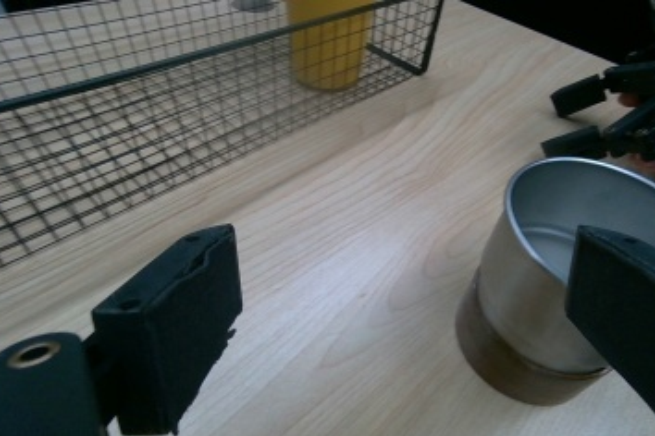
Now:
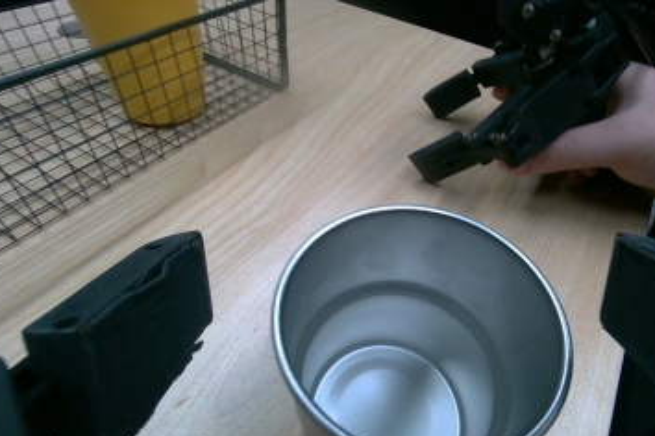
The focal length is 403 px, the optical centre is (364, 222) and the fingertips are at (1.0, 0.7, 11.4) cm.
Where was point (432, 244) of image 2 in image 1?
[600, 194]
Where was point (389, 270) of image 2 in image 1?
[554, 214]
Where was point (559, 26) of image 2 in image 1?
out of view
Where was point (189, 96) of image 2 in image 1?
[349, 70]
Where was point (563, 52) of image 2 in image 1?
out of view
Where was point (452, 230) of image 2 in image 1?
[622, 184]
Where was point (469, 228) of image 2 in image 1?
[638, 183]
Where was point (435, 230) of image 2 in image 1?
[607, 182]
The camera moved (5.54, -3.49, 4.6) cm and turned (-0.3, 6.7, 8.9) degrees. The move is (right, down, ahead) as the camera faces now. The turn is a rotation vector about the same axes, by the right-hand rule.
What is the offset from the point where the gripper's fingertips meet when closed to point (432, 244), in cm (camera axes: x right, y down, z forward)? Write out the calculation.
In image 1: (600, 194)
Lens distortion: small
With the camera's turn undone = (600, 194) rotated by (0.3, -6.7, -8.9) degrees = (534, 163)
Parallax in x = 534 - 432 = 102 px
Pixels from centre = 534 - 364 = 170 px
Depth = (focal length × move right - pixels from centre × move ahead) / parallax = (403 × 5.54 - 170 × 4.6) / 102 = (2232.62 - 782) / 102 = 1450.62 / 102 = 14.2 cm
Right of the camera = (x - centre x) × depth / focal length = (432 - 364) × 14.2 / 403 = 2.4 cm
Down from the camera = (y - centre y) × depth / focal length = (244 - 222) × 14.2 / 403 = 0.8 cm
From the fingertips = (right, down, depth) - fingertips = (2.4, 0.8, 14.2) - (1.0, 0.7, 11.4) = (1.4, 0.1, 2.8) cm
Between the fingers? no
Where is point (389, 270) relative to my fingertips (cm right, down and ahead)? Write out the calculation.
In image 1: (554, 214)
Lens distortion: small
With the camera's turn undone = (554, 214) rotated by (0.3, -6.7, -8.9) degrees = (496, 188)
Parallax in x = 496 - 389 = 107 px
Pixels from centre = 496 - 364 = 132 px
Depth = (focal length × move right - pixels from centre × move ahead) / parallax = (403 × 5.54 - 132 × 4.6) / 107 = (2232.62 - 607.2) / 107 = 1625.42 / 107 = 15.2 cm
Right of the camera = (x - centre x) × depth / focal length = (389 - 364) × 15.2 / 403 = 0.9 cm
Down from the camera = (y - centre y) × depth / focal length = (270 - 222) × 15.2 / 403 = 1.8 cm
From the fingertips = (right, down, depth) - fingertips = (0.9, 1.8, 15.2) - (1.0, 0.7, 11.4) = (-0.1, 1.1, 3.8) cm
Between the fingers? no
